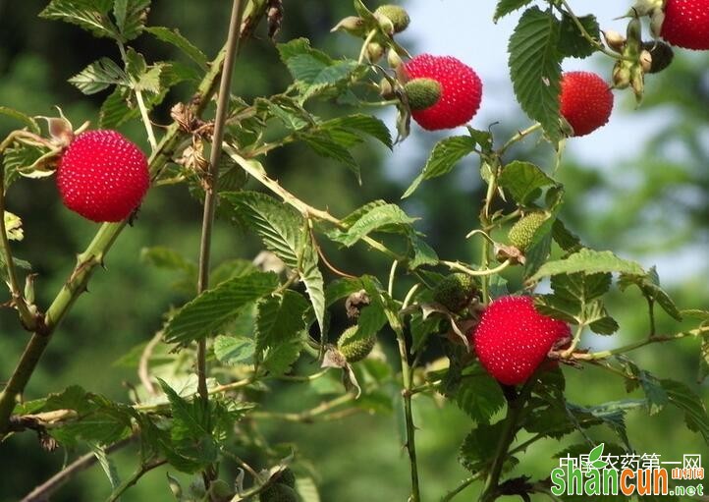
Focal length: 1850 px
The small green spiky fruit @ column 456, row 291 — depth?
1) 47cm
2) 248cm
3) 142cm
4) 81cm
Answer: 1)
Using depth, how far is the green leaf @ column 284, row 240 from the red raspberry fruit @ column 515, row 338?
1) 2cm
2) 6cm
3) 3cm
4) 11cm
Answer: 2)
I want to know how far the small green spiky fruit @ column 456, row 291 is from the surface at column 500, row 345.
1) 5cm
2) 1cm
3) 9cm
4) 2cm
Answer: 4)
